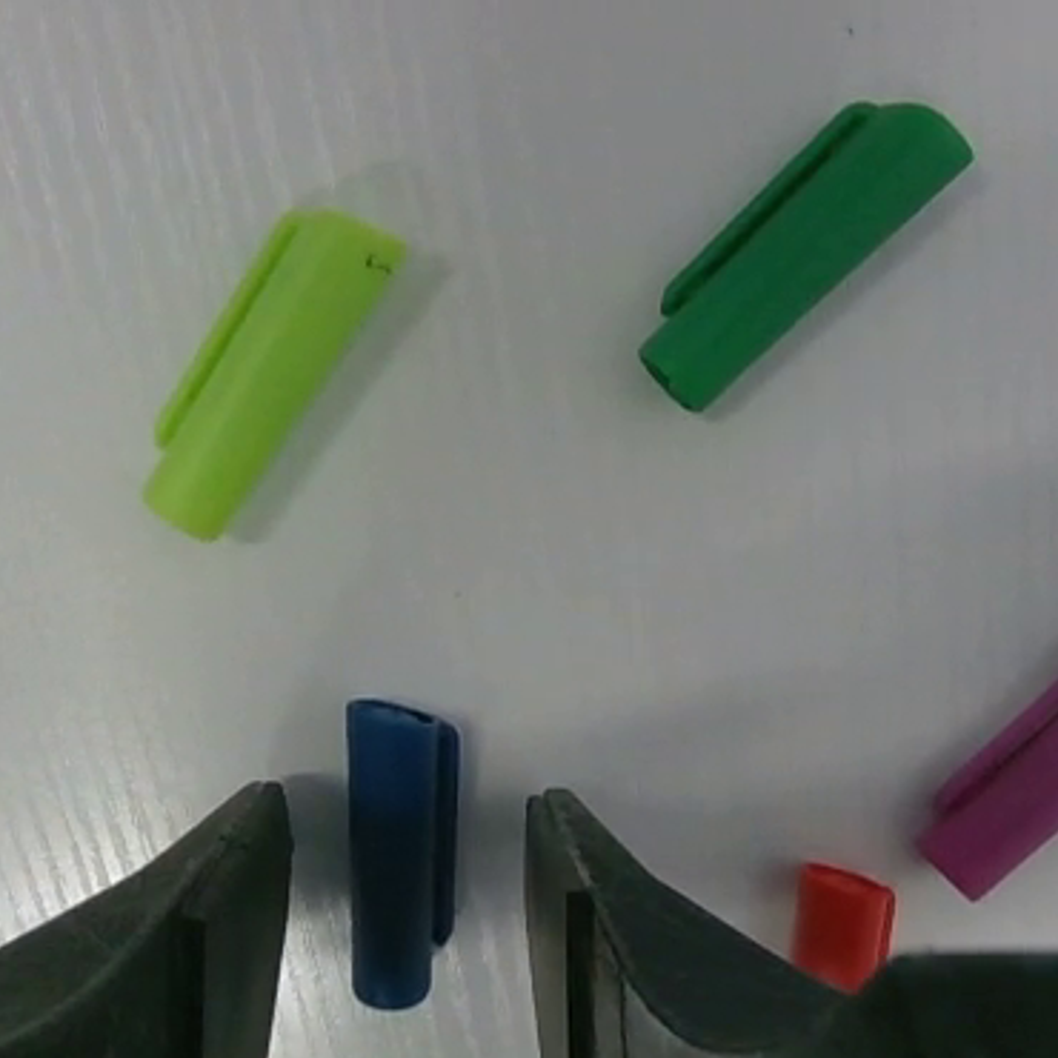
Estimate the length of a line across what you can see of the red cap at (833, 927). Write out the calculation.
Actual size ≈ 1.3 cm
Endpoints: (797, 924), (891, 933)
Apparent size = √((891 − 797)² + (933 − 924)²) = 94 px
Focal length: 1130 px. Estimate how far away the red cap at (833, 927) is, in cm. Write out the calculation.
Distance from the camera = focal length × actual size / apparent size = 1130 × 1.3 / 94 = 15.6 cm
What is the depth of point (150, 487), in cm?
13.3
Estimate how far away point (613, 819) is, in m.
0.153
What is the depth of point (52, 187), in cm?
13.0
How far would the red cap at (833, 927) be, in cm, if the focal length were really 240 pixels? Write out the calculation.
Distance from the camera = focal length × actual size / apparent size = 240 × 1.3 / 94 = 3.3 cm
